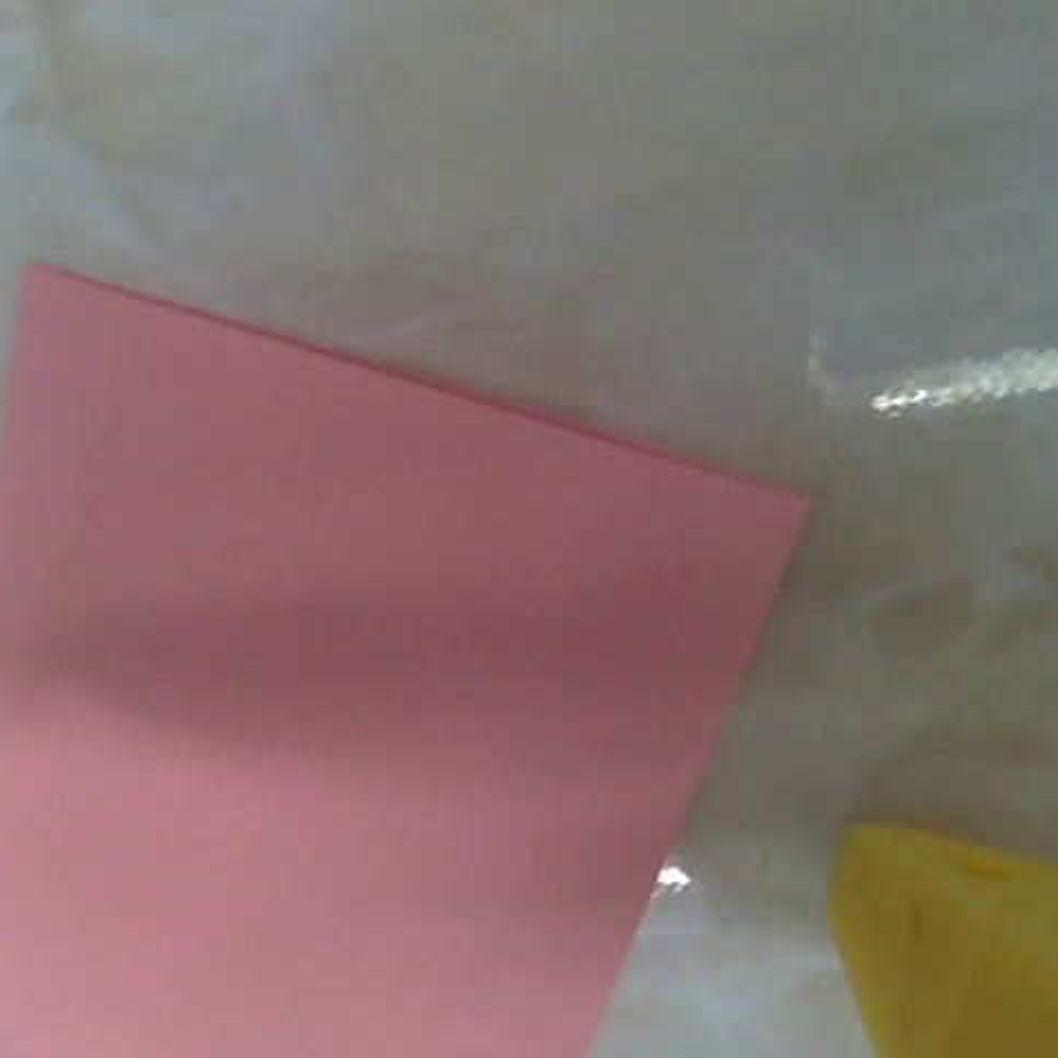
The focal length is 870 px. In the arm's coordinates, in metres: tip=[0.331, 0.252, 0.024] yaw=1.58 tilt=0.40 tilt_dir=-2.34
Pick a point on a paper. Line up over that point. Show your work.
Paper: pixel (360, 728)
Where the gripper would land: (440, 809)
Error right in the image ≈ -0.010 m
Error up in the image ≈ 0.009 m
Image right, in the arm's axes = (cos(yaw), sin(yaw)) = (cos(1.58), sin(1.58)) = (-0.009, 1.000)
Image up, in the arm's axes = (-sin(yaw), cos(yaw)) = (-1.000, -0.009)
Move = error right * image right + error up * image up = -0.010 * (-0.009, 1.000) + 0.009 * (-1.000, -0.009) = (-0.009, -0.010) m
Target = tip + move = (0.331, 0.252) + (-0.009, -0.010) = (0.322, 0.242) m
Length of the move = sqrt((-0.009)^2 + (-0.010)^2) = 0.013 m
Lined up already (within 0.02 m)? 0.013 < 0.02, so yes
